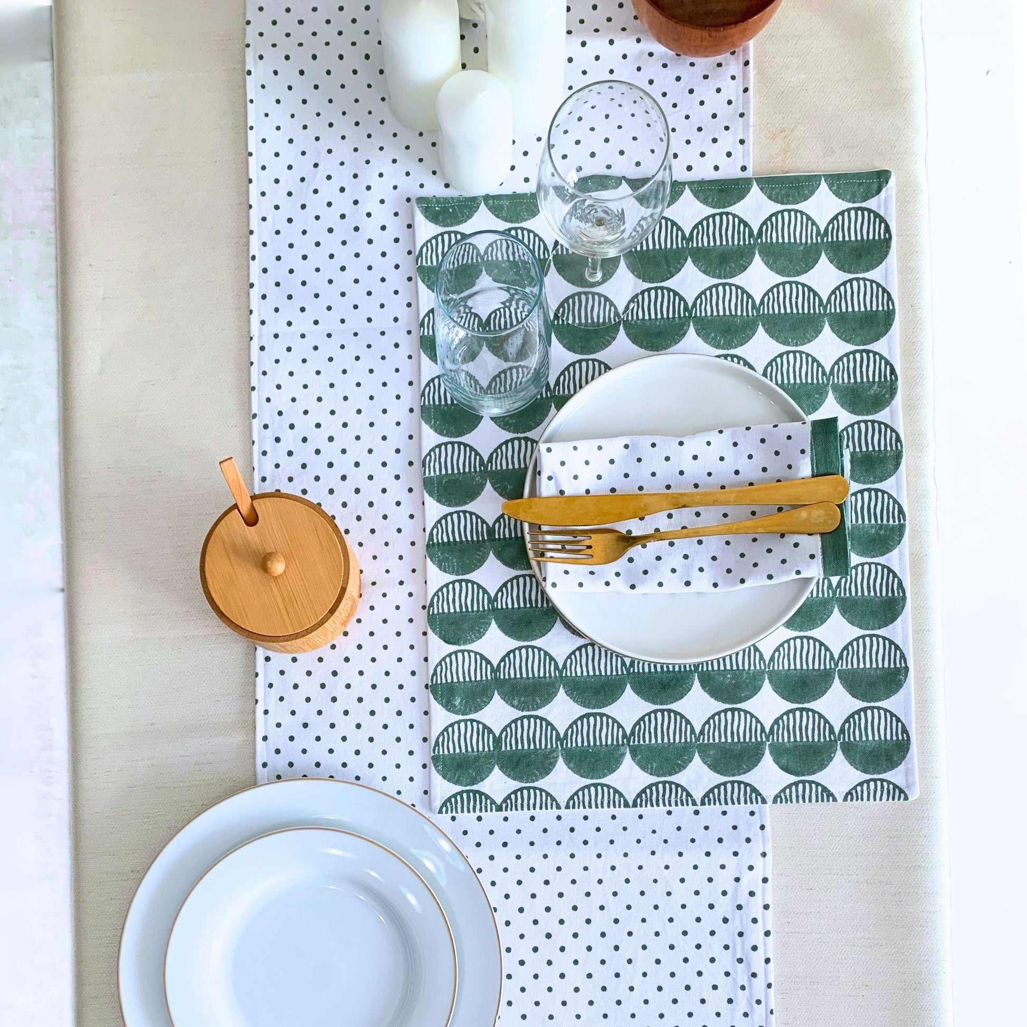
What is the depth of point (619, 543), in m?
0.604
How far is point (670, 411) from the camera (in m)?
0.630
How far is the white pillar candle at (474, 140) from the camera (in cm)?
59.6
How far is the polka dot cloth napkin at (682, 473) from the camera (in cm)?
61.7
